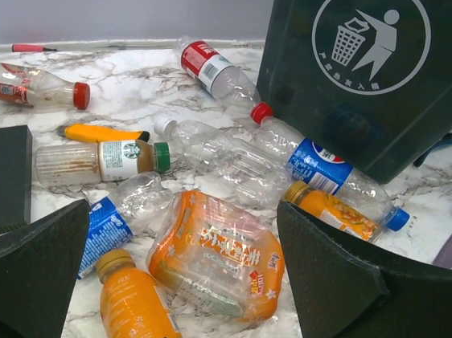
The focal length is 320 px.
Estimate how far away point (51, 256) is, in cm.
11.1
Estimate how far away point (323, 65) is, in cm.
41.3
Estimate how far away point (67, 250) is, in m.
0.124
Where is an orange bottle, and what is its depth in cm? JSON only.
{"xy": [141, 329], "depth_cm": 27.7}
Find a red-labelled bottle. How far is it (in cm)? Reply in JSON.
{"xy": [26, 86], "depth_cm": 47.7}
